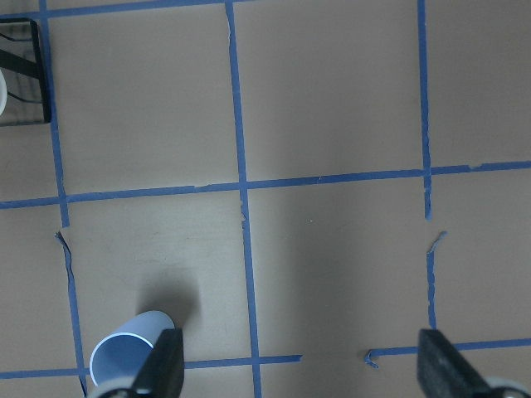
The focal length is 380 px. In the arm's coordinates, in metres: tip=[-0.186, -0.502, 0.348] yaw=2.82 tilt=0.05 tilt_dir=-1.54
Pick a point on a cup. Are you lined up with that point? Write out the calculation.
Cup: at (120, 354)
Going straight down, the gripper lands at: (281, 227)
Offset right in the image ≈ -0.200 m
Offset up in the image ≈ -0.148 m
Image right, in the arm's axes = (cos(yaw), sin(yaw)) = (cos(2.82), sin(2.82)) = (-0.949, 0.316)
Image up, in the arm's axes = (-sin(yaw), cos(yaw)) = (-0.316, -0.949)
Move = offset right × image right + offset up × image up = -0.200 × (-0.949, 0.316) + (-0.148) × (-0.316, -0.949) = (0.237, 0.077) m
Target = tip + move = (-0.186, -0.502) + (0.237, 0.077) = (0.051, -0.425) m
Length of the move = √(0.237² + 0.077²) = 0.249 m
Lined up (within 0.02 m)? 0.249 ≥ 0.02, so no
